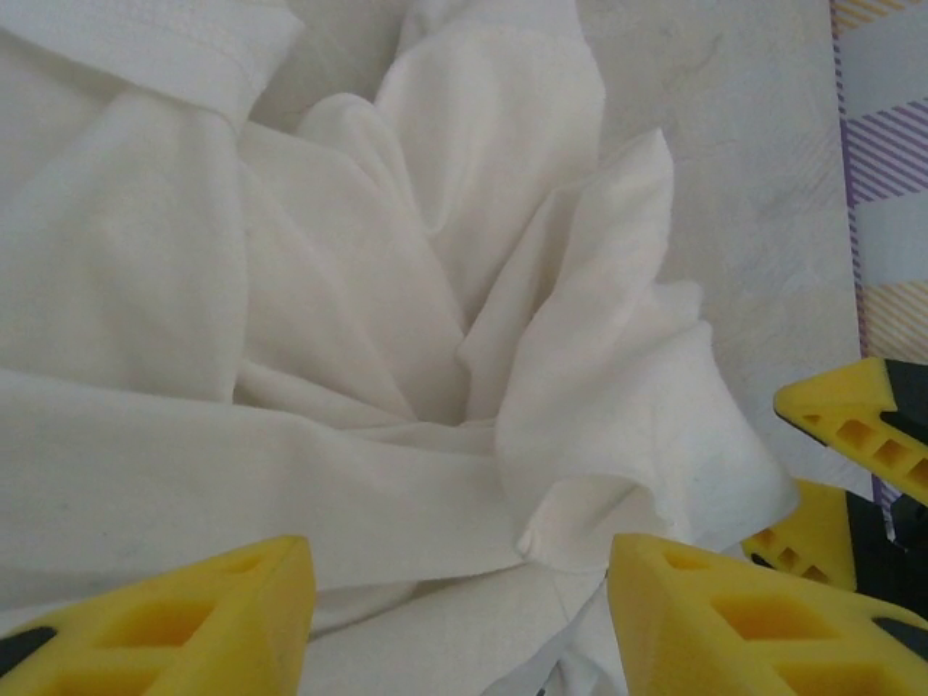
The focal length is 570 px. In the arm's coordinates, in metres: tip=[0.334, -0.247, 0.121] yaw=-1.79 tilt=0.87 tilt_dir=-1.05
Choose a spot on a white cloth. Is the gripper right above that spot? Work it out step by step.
White cloth: at (382, 332)
Where the gripper would land: (287, 510)
Offset right in the picture ≈ 0.028 m
Offset up in the picture ≈ 0.046 m
Picture right, in the arm's axes = (cos(yaw), sin(yaw)) = (cos(-1.79), sin(-1.79)) = (-0.217, -0.976)
Picture up, in the arm's axes = (-sin(yaw), cos(yaw)) = (0.976, -0.217)
Move = offset right * picture right + offset up * picture up = 0.028 * (-0.217, -0.976) + 0.046 * (0.976, -0.217) = (0.039, -0.037) m
Target = tip + move = (0.334, -0.247) + (0.039, -0.037) = (0.373, -0.284) m
Distance to move = sqrt(0.039^2 + (-0.037)^2) = 0.054 m
Lined up (within 0.02 m)? 0.054 >= 0.02, so no
